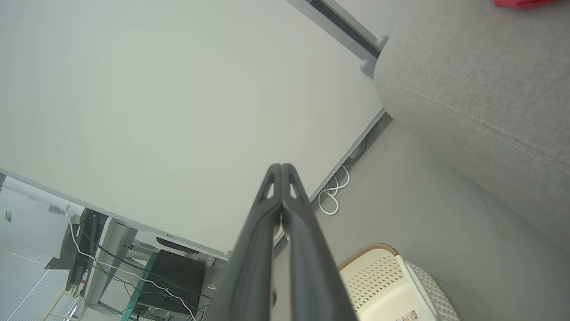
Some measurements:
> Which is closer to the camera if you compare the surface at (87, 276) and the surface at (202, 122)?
surface at (202, 122)
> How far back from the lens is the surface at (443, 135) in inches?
10.1
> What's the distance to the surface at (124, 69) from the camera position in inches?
24.5
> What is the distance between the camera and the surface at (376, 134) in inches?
33.3
